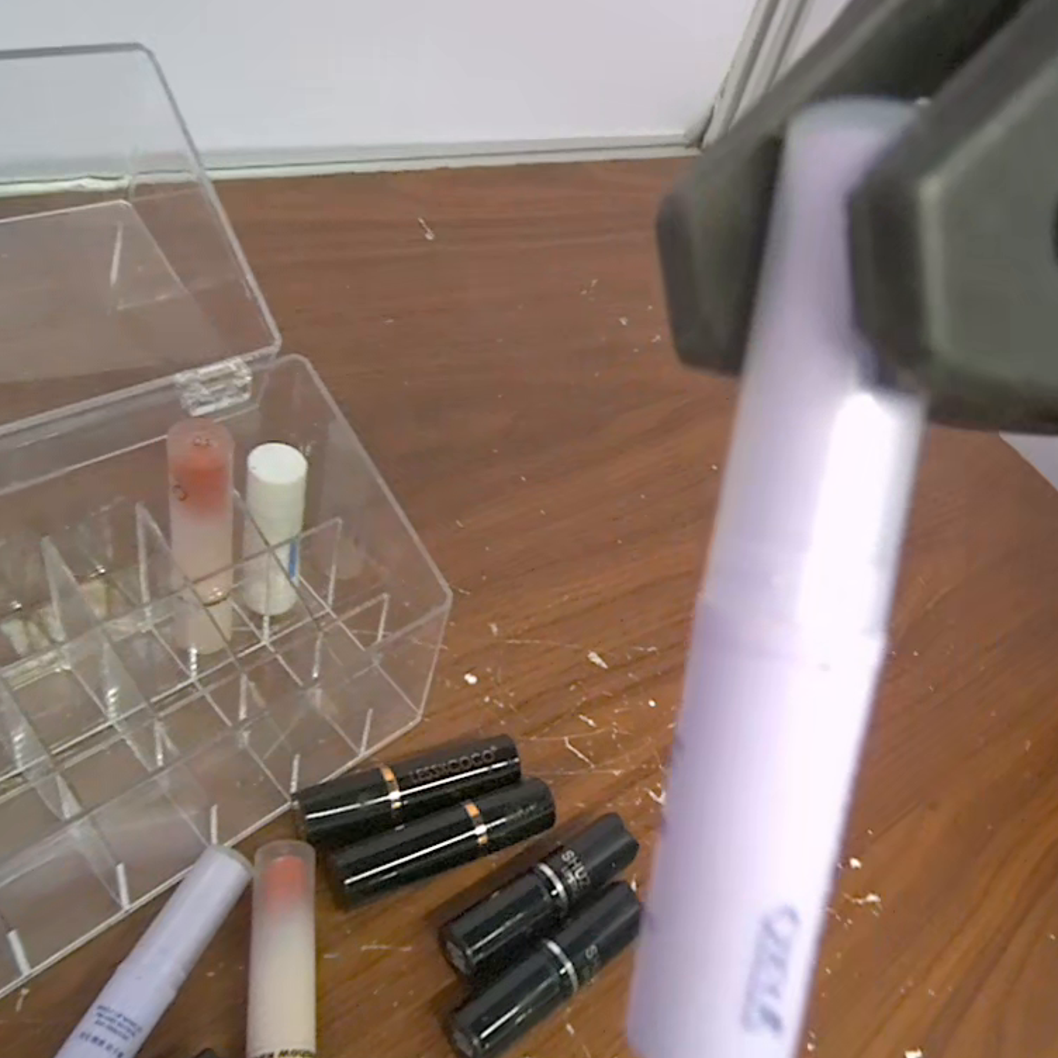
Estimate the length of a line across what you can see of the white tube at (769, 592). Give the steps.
Actual size ≈ 1.6 cm
Endpoints: (703, 580), (887, 614)
Size in the image = √((887 − 703)² + (614 − 580)²) = 187 px
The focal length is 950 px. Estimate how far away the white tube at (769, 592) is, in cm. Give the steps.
Depth = focal length × actual size ÷ size in the image = 950 × 1.6 ÷ 187 = 8.1 cm
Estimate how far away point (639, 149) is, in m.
0.742
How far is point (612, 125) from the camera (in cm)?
73.9
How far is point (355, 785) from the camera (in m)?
0.324
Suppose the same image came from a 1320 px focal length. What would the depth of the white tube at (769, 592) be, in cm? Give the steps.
Depth = focal length × actual size ÷ size in the image = 1320 × 1.6 ÷ 187 = 11.3 cm
